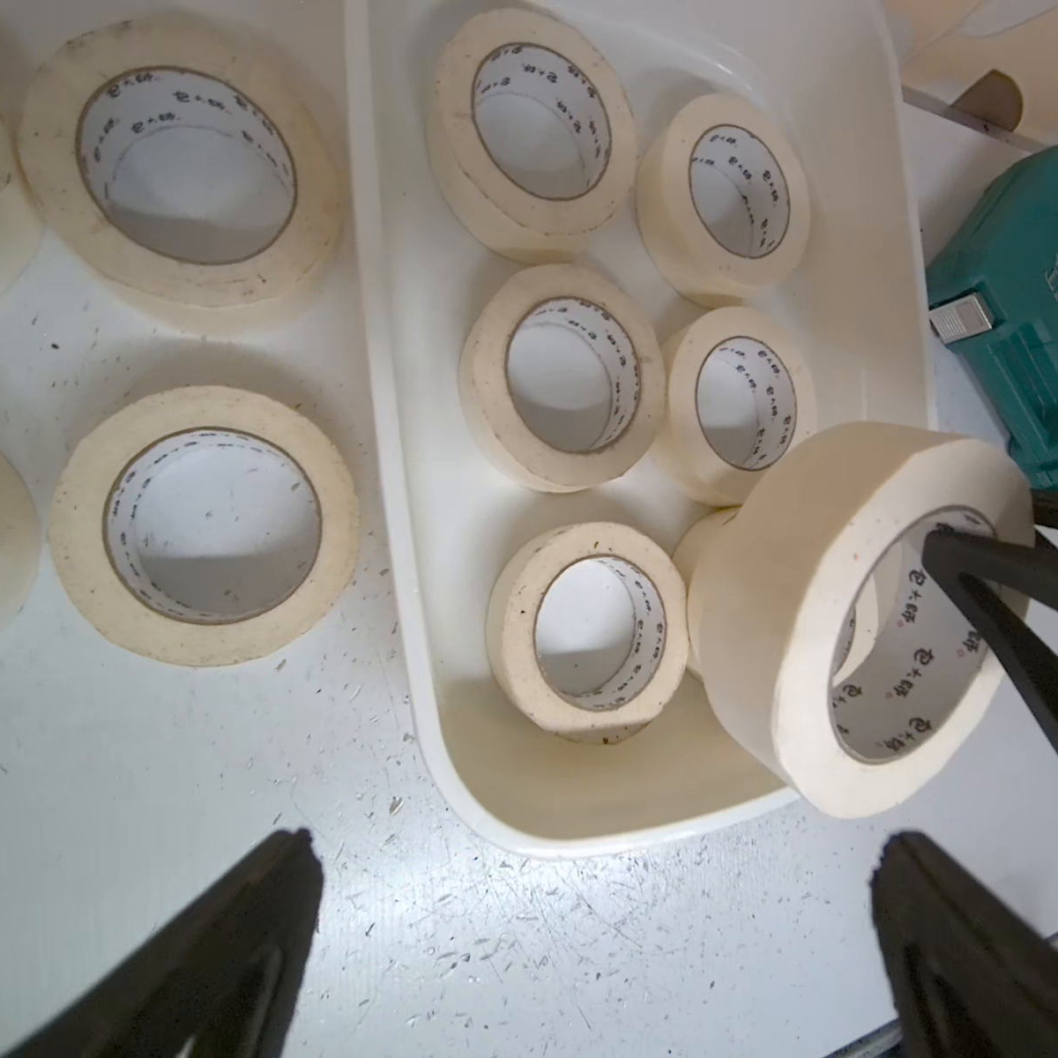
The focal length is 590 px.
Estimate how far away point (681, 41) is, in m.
0.394
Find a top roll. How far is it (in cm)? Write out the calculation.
Location: (523, 56)
Edges: (454, 213), (599, 52)
Apparent span = √((599 - 454)² + (213 - 52)²) = 217 px
True span ≈ 12.0 cm
Depth = focal length · true span / apparent span = 590 · 12.0 / 217 = 32.6 cm
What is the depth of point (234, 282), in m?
0.259
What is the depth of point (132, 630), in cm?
24.0
